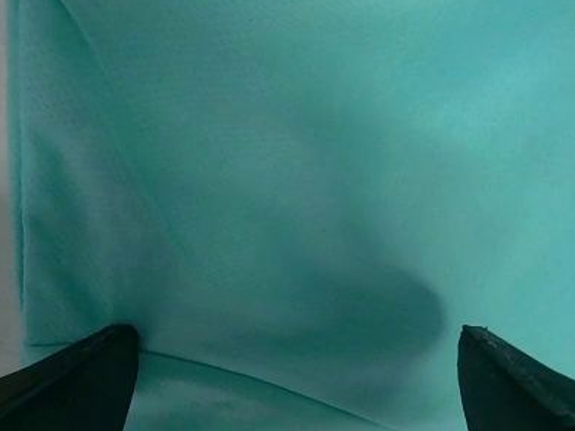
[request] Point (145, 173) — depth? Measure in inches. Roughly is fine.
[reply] 5 in or so.
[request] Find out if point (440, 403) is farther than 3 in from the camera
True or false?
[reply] True.
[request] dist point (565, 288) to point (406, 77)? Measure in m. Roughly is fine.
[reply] It comes to 0.08 m.
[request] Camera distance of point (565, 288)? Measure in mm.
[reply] It's 162 mm away.
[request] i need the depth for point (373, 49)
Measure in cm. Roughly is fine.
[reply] It's roughly 12 cm from the lens.
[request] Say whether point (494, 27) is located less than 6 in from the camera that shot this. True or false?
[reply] True.
